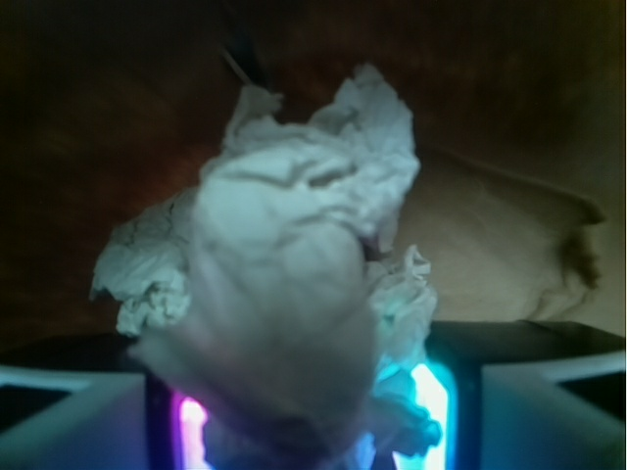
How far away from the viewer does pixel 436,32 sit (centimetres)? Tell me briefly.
Estimated at 6.7 centimetres.
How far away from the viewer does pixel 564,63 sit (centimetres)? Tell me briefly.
Estimated at 6.4 centimetres.
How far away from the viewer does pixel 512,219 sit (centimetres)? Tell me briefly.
Estimated at 7.4 centimetres.
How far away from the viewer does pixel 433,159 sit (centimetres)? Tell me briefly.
Estimated at 7.9 centimetres.
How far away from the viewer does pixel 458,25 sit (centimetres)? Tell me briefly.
Estimated at 6.6 centimetres.
